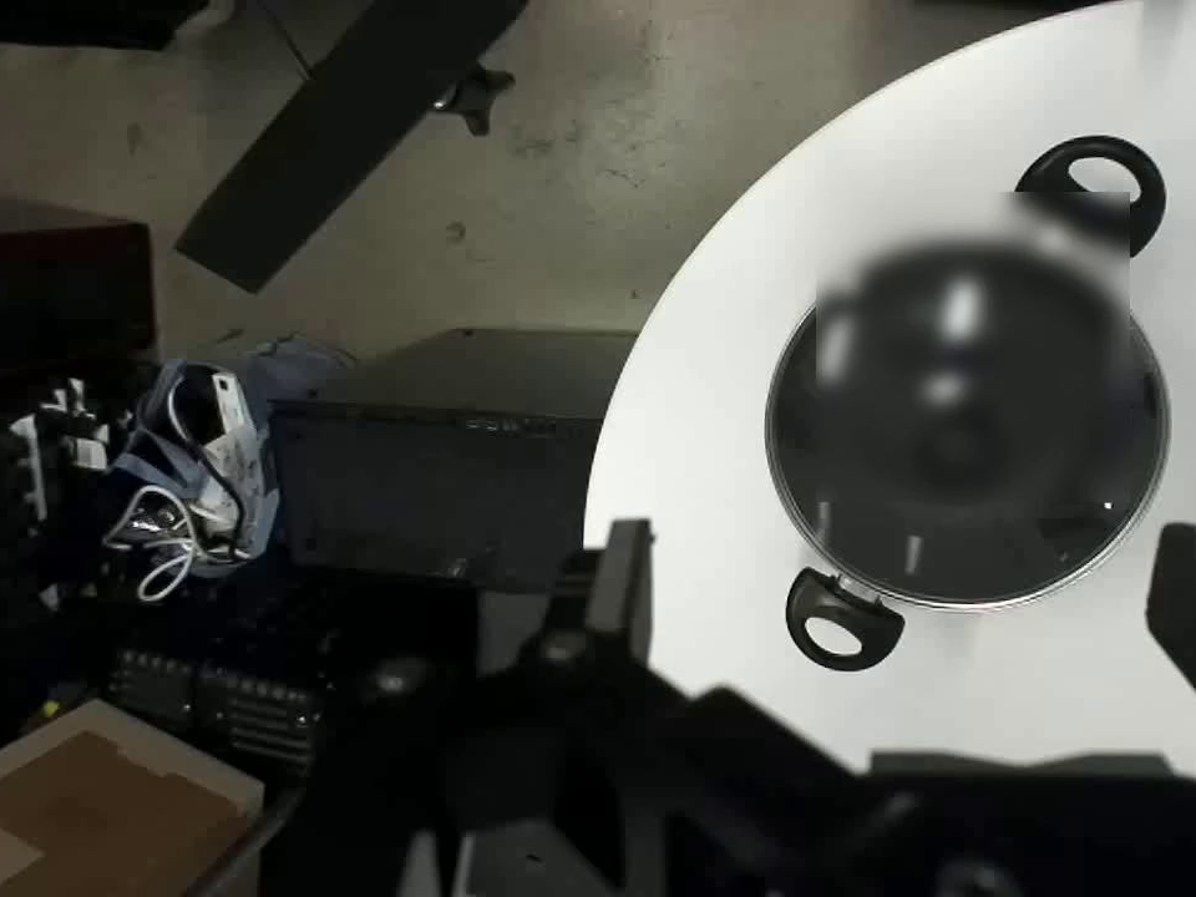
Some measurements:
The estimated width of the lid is 0.25 m.
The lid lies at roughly 0.66 m from the camera.
